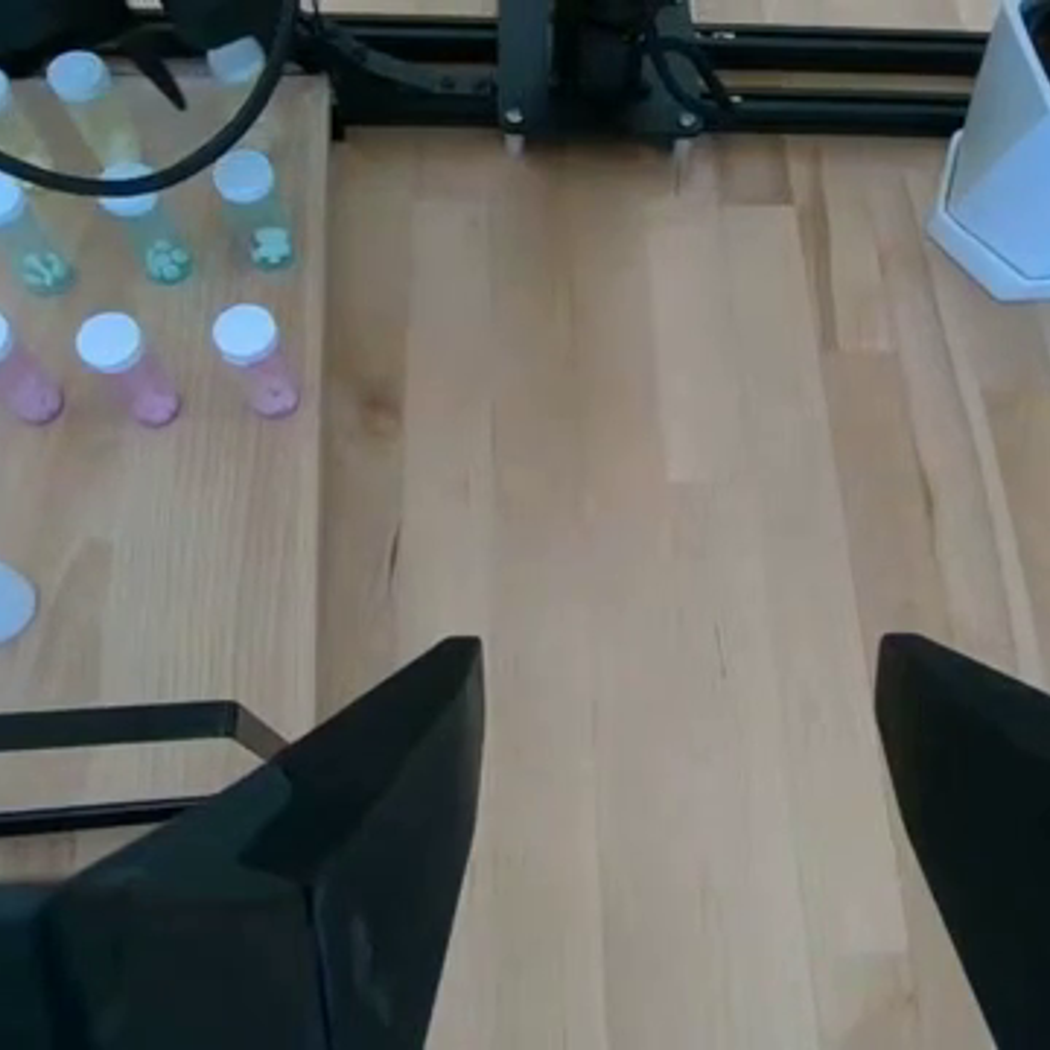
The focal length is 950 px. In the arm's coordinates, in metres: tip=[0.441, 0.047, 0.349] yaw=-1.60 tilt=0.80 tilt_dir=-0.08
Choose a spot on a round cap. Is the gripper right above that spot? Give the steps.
Round cap: at (112, 333)
Spot straight below the gripper: (579, 890)
Offset right in the image ≈ -0.205 m
Offset up in the image ≈ 0.213 m
Image right, in the arm's axes = (cos(yaw), sin(yaw)) = (cos(-1.60), sin(-1.60)) = (-0.029, -1.000)
Image up, in the arm's axes = (-sin(yaw), cos(yaw)) = (1.000, -0.029)
Move = offset right × image right + offset up × image up = -0.205 × (-0.029, -1.000) + 0.213 × (1.000, -0.029) = (0.219, 0.199) m
Target = tip + move = (0.441, 0.047) + (0.219, 0.199) = (0.660, 0.246) m
Length of the move = √(0.219² + 0.199²) = 0.296 m
Lined up (within 0.02 m)? 0.296 ≥ 0.02, so no
